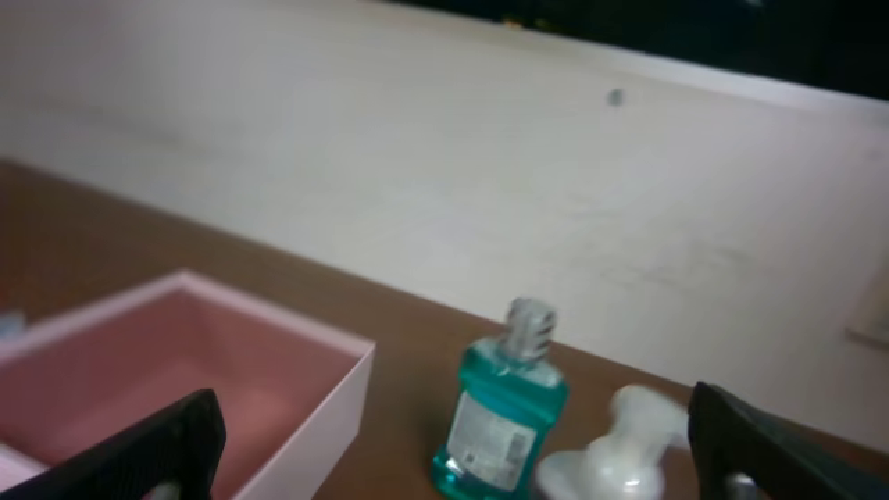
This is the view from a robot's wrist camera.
Query: sideways move needed to align with the teal bottle at (514, 389)?
Result: 4.8 centimetres to the right, more or less.
Query: Project the fingertip-to-teal bottle at (514, 389) vector onto the approach axis: how long is it?
Result: Approximately 16.2 centimetres.
